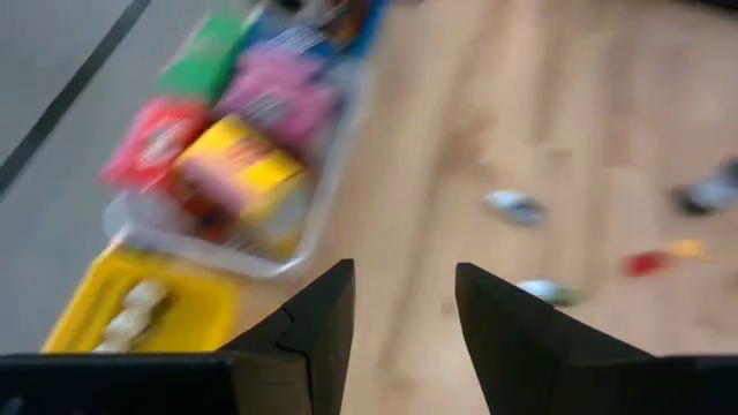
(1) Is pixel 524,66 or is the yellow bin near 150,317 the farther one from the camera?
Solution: pixel 524,66
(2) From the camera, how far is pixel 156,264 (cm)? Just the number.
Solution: 28.6
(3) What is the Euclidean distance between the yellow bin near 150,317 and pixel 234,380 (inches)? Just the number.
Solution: 12.9
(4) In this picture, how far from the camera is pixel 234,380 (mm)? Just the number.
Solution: 35
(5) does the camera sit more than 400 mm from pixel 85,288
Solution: no
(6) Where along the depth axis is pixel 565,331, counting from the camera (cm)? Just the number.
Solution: 6.5
